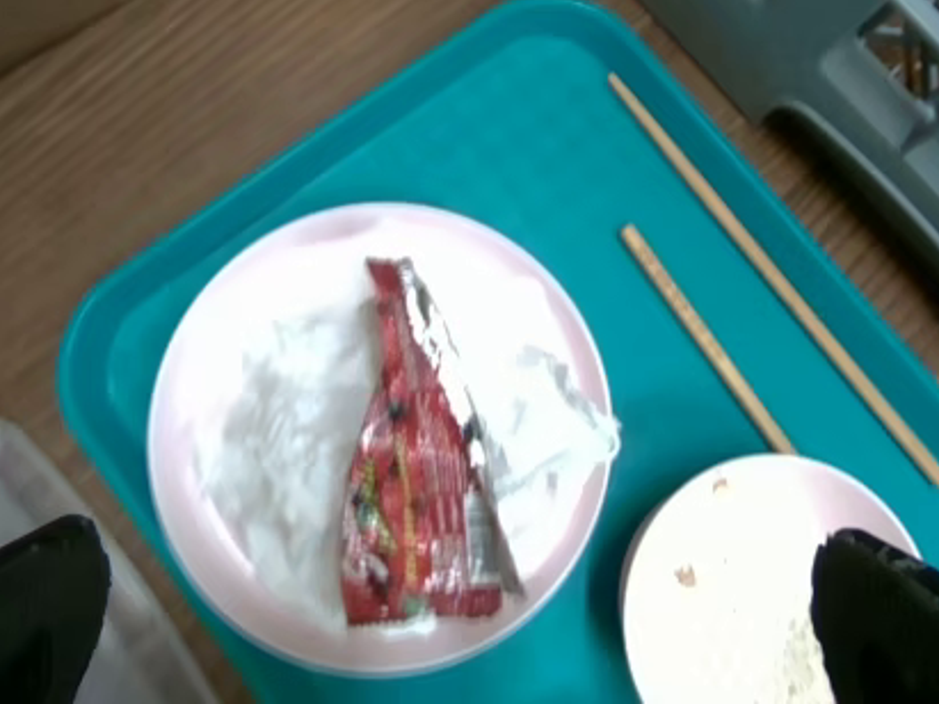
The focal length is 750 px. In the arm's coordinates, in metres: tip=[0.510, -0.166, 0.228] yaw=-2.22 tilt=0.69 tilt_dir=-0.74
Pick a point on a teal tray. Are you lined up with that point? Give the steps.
Teal tray: at (494, 136)
Where the gripper would land, going straight down: (420, 498)
Error right in the picture ≈ 0.032 m
Error up in the picture ≈ 0.163 m
Picture right, in the arm's axes = (cos(yaw), sin(yaw)) = (cos(-2.22), sin(-2.22)) = (-0.605, -0.797)
Picture up, in the arm's axes = (-sin(yaw), cos(yaw)) = (0.797, -0.605)
Move = error right · picture right + error up · picture up = 0.032 · (-0.605, -0.797) + 0.163 · (0.797, -0.605) = (0.111, -0.124) m
Goal = tip + move = (0.510, -0.166) + (0.111, -0.124) = (0.621, -0.290) m
Length of the move = √(0.111² + (-0.124)²) = 0.166 m
Lined up (within 0.02 m)? 0.166 ≥ 0.02, so no
